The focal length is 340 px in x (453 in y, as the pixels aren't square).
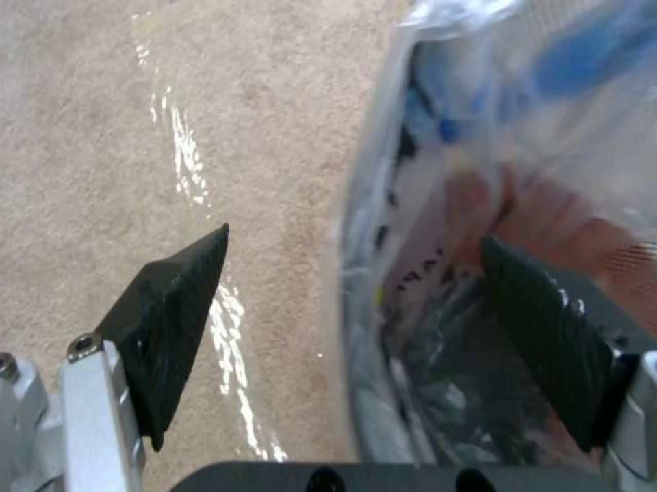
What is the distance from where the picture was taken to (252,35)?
47.4 centimetres

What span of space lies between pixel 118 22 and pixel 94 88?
93 mm

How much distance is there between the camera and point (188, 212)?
391mm

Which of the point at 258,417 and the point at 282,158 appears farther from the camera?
the point at 282,158

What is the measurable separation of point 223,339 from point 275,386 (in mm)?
66

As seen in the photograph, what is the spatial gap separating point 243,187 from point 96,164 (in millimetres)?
183

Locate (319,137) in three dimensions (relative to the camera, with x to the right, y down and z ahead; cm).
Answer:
(-1.2, -10.5, 42.4)

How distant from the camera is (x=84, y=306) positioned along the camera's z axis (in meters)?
0.355

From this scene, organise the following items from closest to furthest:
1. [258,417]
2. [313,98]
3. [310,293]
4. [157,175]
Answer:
1. [258,417]
2. [310,293]
3. [157,175]
4. [313,98]

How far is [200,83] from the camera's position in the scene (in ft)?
1.465

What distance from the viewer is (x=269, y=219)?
1.280 ft

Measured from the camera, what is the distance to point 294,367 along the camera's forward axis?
34.2 cm

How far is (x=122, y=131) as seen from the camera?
0.420 metres

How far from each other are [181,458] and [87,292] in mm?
172

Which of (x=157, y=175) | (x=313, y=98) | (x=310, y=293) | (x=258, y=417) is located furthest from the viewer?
(x=313, y=98)

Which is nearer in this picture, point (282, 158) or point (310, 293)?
point (310, 293)

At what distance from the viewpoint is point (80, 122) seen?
0.422 metres

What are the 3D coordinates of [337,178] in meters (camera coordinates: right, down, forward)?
(0.011, -0.063, 0.408)

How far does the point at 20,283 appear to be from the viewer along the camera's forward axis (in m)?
0.361

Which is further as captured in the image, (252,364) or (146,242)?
(146,242)

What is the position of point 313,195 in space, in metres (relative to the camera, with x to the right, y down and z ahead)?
(-0.018, -0.047, 0.400)

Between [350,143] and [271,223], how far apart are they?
0.127 metres

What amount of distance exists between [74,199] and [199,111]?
0.165m
